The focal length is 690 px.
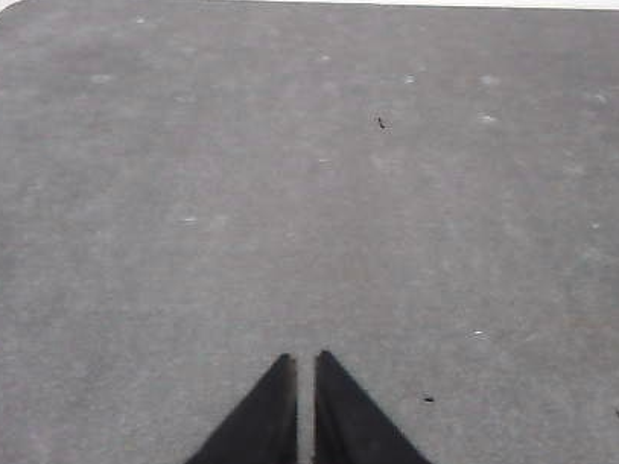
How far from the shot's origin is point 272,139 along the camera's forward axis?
0.45 meters

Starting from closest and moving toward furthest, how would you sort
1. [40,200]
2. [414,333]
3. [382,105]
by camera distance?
1. [414,333]
2. [40,200]
3. [382,105]

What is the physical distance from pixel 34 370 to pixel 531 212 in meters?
0.27

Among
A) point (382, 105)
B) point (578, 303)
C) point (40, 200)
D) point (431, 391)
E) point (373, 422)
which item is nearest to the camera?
point (373, 422)

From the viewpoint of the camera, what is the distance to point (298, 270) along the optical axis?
34.1cm

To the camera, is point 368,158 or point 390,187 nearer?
point 390,187

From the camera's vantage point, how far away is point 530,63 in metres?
0.58

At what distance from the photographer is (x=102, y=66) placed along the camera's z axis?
548 mm

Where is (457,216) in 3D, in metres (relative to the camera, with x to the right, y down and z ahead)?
(0.082, -0.009, 0.384)

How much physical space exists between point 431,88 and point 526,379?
0.30 metres

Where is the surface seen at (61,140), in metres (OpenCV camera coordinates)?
(-0.160, -0.059, 0.444)

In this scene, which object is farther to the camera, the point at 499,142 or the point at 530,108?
the point at 530,108

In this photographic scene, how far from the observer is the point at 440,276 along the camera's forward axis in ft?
1.12

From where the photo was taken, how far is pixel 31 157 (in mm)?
426

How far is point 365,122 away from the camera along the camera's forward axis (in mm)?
480

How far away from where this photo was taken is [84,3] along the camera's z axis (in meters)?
0.68

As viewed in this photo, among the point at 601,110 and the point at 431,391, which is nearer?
the point at 431,391

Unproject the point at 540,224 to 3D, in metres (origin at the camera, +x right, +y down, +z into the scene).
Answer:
(0.127, -0.004, 0.380)

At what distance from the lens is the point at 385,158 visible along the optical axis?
0.44 m

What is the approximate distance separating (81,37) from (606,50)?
46.3 cm

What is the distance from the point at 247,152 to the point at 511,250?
0.18m

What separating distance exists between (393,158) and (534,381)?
18.9cm

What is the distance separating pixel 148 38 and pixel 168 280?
34.2 centimetres
